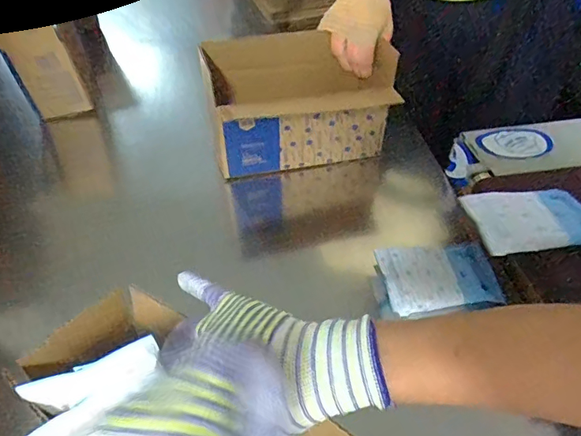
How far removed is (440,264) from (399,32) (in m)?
0.44

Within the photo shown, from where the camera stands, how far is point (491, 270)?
0.56 m

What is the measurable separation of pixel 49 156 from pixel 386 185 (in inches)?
25.76

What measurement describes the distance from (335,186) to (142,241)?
428mm

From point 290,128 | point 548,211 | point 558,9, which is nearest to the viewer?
point 548,211

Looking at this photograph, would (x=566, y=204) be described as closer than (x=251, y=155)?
Yes

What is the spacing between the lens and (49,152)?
0.84 m

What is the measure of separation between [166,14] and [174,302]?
1.66m

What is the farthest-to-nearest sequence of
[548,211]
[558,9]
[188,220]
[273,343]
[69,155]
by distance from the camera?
[188,220], [69,155], [558,9], [548,211], [273,343]

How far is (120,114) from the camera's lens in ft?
2.93

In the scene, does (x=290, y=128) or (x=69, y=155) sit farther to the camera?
(x=69, y=155)

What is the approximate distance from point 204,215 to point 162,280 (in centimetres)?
16.1

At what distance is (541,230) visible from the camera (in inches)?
19.84

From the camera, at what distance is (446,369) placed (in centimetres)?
26.4

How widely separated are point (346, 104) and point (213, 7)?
5.575 ft

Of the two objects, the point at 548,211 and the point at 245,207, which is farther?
the point at 245,207

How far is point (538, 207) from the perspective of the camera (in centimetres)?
52.1

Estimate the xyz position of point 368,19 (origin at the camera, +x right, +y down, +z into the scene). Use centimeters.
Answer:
(10.7, -27.3, 65.3)

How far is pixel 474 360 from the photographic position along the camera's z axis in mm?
261

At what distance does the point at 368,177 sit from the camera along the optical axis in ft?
2.53

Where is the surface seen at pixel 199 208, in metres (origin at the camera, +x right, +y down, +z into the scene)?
(-0.194, -0.021, 1.012)

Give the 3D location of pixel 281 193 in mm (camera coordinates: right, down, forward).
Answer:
(-14, -37, 740)

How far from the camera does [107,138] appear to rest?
0.87 metres
